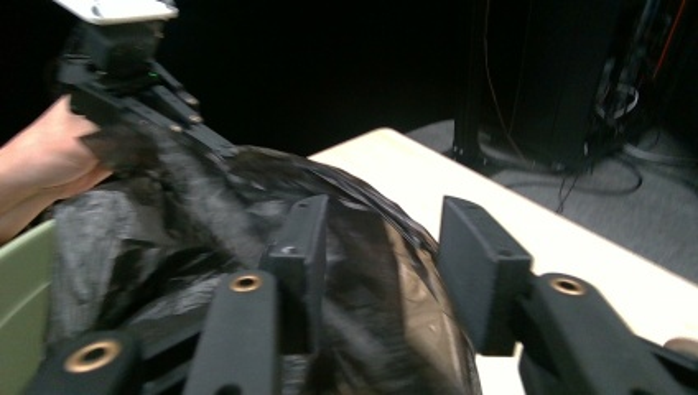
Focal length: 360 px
**How far is pixel (539, 297) from me, looking through this camera?**
0.066 metres

**From where the camera stands, is pixel (540, 160) or pixel (647, 305) closer?**
pixel (647, 305)

**how far away is pixel (88, 175) from the camera in this shot**
0.305 metres

**what's the real distance pixel (642, 25) to pixel (88, 175)**
1.850 metres

**Range to pixel (568, 86)?**
1.364 metres

**Work out how far pixel (642, 25) is from the camera's viewpoint.**
1.376 metres

